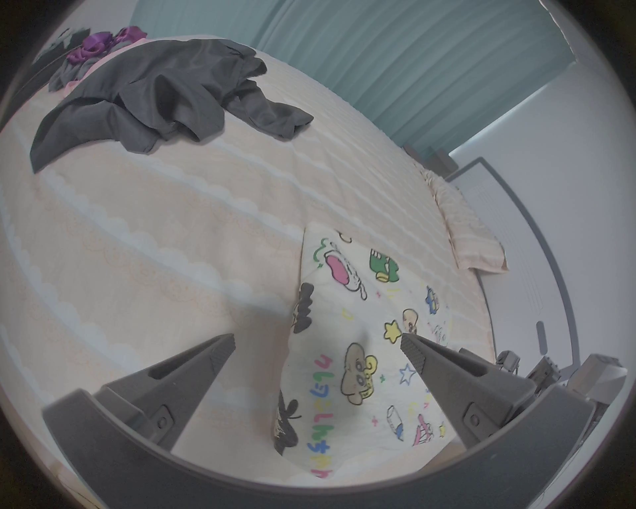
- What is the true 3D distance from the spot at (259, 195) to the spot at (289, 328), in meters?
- 0.138 meters.
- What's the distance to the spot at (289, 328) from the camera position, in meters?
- 0.137 meters.
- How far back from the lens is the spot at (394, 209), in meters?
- 0.367 meters.
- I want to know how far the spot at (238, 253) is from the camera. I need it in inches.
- 5.5 inches.
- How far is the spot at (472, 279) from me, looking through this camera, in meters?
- 0.645 meters.
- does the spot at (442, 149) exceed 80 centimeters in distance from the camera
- Yes.
